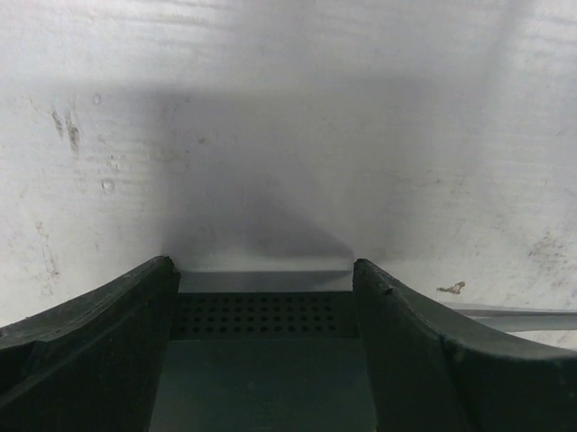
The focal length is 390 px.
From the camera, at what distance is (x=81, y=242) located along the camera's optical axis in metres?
0.141

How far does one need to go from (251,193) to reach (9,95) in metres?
0.078

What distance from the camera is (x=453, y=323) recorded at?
0.085 m

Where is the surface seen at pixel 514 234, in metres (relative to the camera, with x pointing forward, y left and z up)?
(0.149, -0.085, -0.007)

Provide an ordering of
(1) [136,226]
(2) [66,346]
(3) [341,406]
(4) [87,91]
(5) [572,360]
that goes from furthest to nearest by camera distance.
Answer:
(3) [341,406], (1) [136,226], (4) [87,91], (2) [66,346], (5) [572,360]

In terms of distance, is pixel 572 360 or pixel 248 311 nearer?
pixel 572 360

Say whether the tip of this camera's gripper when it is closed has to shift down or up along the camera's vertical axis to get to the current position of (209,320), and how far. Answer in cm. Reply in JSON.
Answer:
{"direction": "down", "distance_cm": 2.1}

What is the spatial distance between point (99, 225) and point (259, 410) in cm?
10.1

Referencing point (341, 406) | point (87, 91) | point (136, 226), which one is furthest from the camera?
point (341, 406)

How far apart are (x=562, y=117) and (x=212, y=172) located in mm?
113

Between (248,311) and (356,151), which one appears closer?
(356,151)

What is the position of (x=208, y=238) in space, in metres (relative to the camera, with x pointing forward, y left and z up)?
(0.143, 0.029, -0.009)

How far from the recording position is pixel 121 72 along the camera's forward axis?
0.111 metres

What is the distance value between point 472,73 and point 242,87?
6.8cm

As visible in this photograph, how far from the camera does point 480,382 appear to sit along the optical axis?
2.18 inches

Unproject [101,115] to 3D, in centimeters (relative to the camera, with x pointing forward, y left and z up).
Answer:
(11.7, 5.7, 3.1)

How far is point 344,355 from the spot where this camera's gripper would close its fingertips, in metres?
0.047

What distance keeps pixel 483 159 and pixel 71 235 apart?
147 millimetres

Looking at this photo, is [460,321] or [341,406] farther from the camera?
[341,406]

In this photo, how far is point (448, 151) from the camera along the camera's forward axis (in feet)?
0.425

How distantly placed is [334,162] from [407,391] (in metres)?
0.072

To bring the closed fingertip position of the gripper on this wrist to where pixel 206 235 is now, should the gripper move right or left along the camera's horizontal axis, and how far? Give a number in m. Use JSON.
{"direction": "left", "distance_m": 0.020}

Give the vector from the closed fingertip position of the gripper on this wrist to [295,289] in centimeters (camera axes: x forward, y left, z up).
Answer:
(1.0, -1.3, -1.1)

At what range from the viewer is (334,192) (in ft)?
0.445

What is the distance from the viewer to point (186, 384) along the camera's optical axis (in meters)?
0.150

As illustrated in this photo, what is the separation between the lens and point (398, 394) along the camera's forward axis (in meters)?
0.092

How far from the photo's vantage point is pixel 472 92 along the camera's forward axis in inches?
4.71
